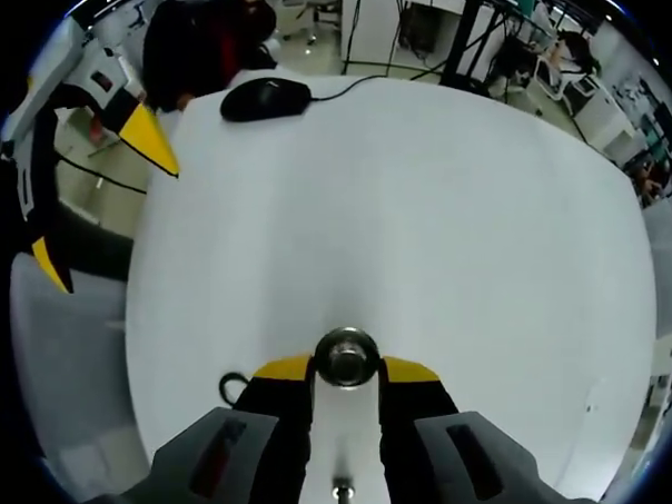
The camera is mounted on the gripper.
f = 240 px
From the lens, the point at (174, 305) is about 17.7 centimeters away.
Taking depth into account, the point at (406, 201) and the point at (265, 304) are 14.8 centimeters apart.
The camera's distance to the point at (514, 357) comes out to 15.6 centimeters.
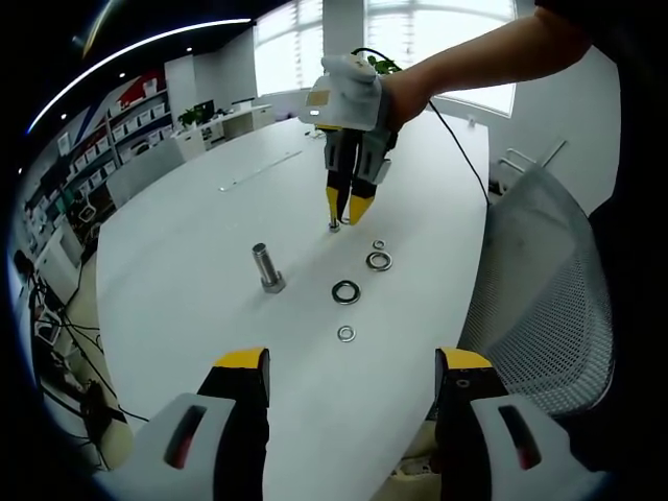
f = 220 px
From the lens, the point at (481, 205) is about 42.3 centimeters away.
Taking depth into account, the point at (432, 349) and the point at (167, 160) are 116.8 centimeters apart.
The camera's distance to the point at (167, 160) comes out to 69.7 centimeters.
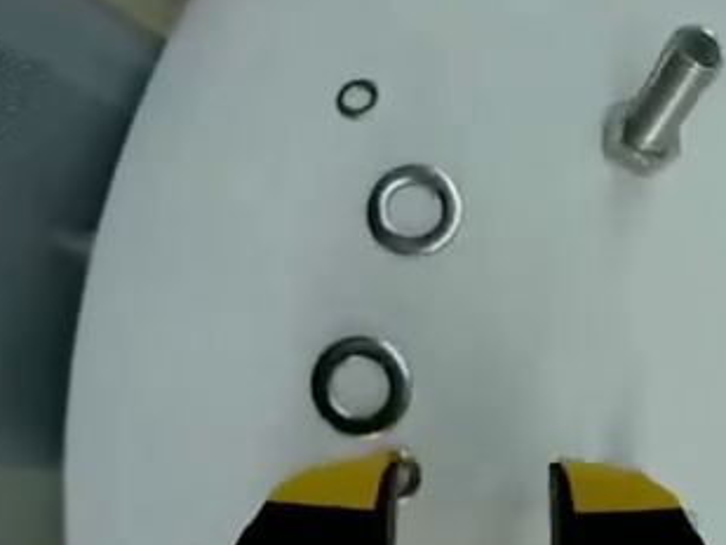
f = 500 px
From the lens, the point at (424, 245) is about 18.1 centimeters away.
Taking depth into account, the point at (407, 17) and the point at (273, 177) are 9.6 centimeters apart.
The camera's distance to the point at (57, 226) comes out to 21.9 centimeters.
